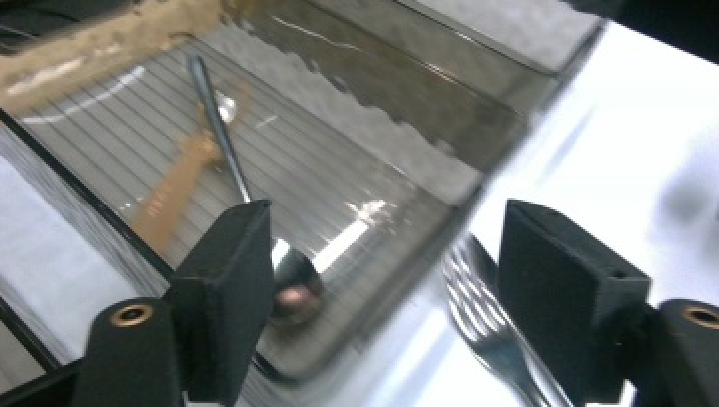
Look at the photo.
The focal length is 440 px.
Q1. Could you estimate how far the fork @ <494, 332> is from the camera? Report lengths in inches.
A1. 8

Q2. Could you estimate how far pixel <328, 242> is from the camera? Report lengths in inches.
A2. 9

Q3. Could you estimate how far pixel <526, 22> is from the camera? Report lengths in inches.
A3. 14

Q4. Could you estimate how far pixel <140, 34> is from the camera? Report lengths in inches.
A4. 12

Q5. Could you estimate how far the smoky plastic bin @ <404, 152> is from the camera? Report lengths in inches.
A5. 10

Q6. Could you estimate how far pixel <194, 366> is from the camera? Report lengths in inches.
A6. 3

